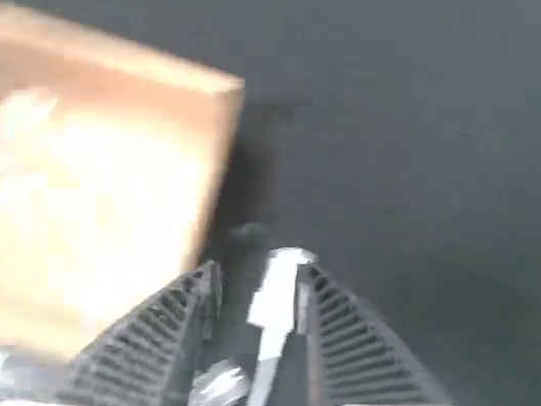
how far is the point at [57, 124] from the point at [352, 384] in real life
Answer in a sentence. The actual distance between the point at [352, 384] and the point at [57, 124] is close to 23.0 cm.
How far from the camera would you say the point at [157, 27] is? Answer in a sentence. The z-distance from the camera to the point at [157, 27] is 28.1 cm.
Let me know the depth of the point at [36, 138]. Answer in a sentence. From where the picture was taken, the point at [36, 138] is about 25.5 cm away.
